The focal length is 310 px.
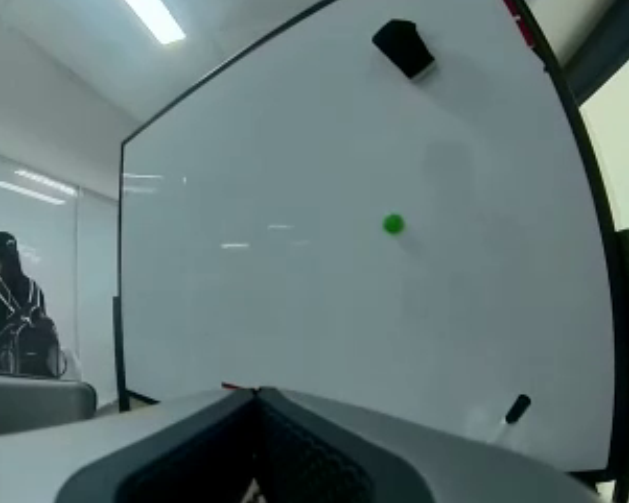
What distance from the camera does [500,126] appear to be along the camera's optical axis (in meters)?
0.422

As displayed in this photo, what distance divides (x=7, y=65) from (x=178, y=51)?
1.613 m

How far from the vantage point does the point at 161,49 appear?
2.360m

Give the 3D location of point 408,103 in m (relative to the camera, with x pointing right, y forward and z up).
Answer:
(0.161, 0.492, 0.241)

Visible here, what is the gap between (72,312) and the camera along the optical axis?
260.7cm

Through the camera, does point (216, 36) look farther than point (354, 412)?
Yes

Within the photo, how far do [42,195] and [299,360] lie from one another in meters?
3.140

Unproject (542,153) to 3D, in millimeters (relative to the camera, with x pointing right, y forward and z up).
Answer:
(320, 393, 130)

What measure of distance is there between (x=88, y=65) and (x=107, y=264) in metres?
2.181

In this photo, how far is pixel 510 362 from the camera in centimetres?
40.3

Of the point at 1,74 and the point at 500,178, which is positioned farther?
the point at 1,74

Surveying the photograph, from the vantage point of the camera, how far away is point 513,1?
0.397 metres

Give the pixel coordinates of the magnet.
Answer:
(393, 224)

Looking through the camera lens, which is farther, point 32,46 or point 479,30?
point 32,46

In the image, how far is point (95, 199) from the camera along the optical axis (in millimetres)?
2963

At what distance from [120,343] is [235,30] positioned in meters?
2.585

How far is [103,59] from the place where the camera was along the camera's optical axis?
7.561ft

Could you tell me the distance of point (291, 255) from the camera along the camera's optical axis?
595mm
